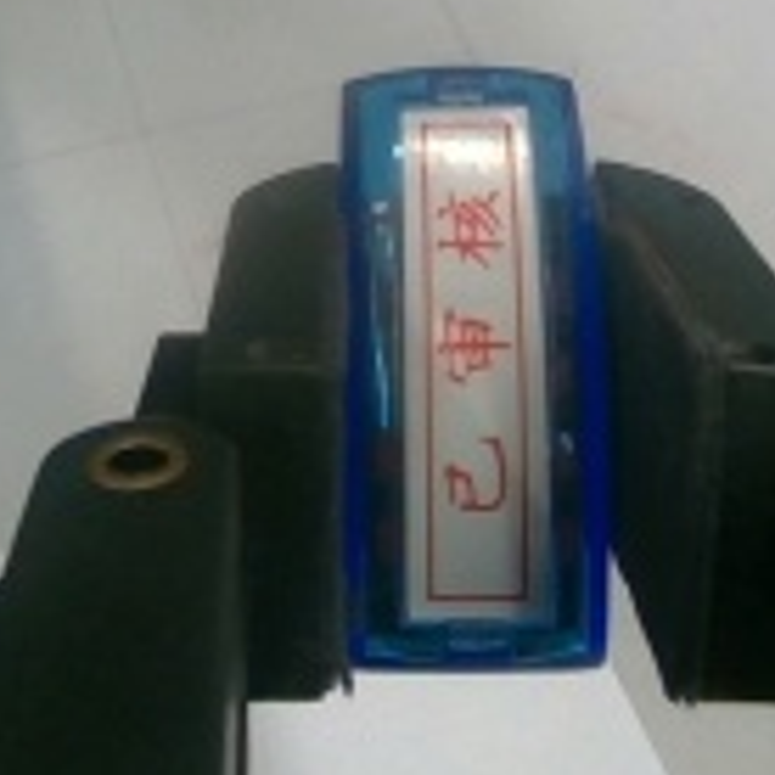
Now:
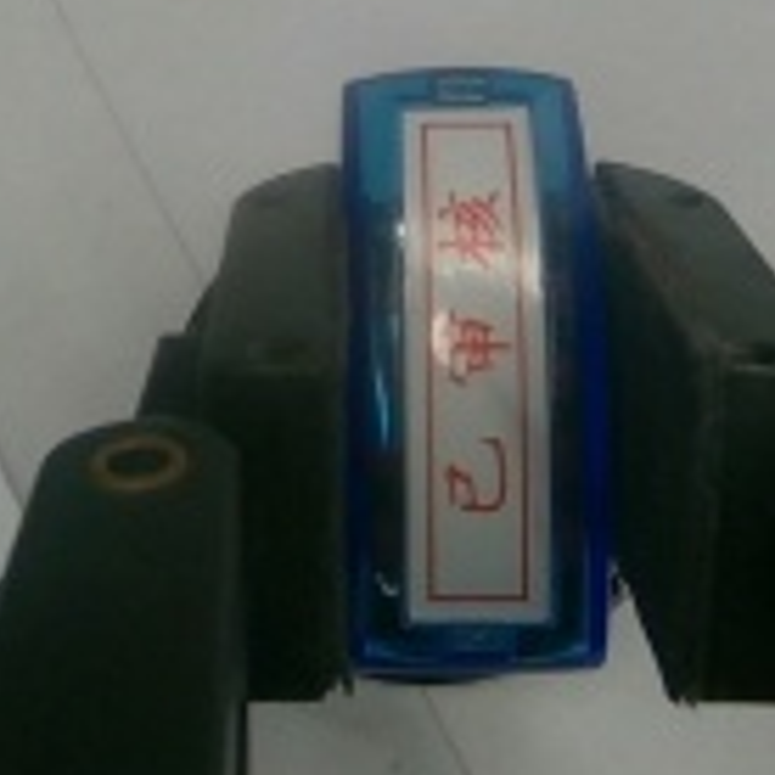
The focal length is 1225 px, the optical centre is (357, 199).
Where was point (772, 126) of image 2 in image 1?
out of view
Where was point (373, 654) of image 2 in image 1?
on the gripper
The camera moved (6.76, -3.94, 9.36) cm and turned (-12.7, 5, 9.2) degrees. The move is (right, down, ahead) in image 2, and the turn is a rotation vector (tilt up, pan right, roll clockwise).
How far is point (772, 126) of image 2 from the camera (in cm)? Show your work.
Same point in image 1: out of view, so can't triangulate
Depth ≈ 19.5 cm
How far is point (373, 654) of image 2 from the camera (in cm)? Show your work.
Same point in image 1: it moves with the camera, so can't triangulate
Depth ≈ 8.6 cm
